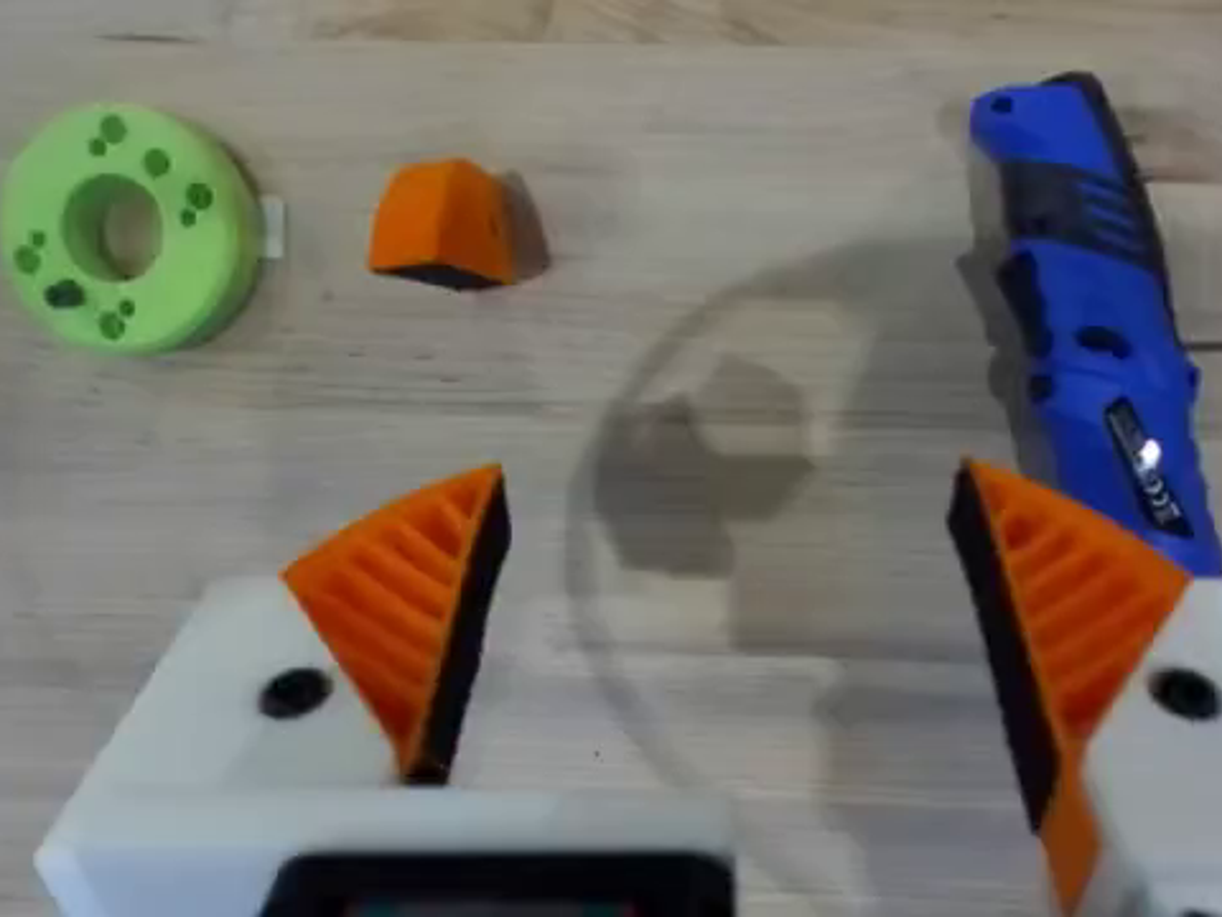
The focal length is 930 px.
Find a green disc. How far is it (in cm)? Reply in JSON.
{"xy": [113, 154], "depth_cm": 33.0}
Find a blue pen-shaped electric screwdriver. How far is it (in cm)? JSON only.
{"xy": [1080, 271], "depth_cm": 30.2}
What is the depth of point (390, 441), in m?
0.35
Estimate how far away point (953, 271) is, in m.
0.34
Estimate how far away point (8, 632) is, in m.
0.37
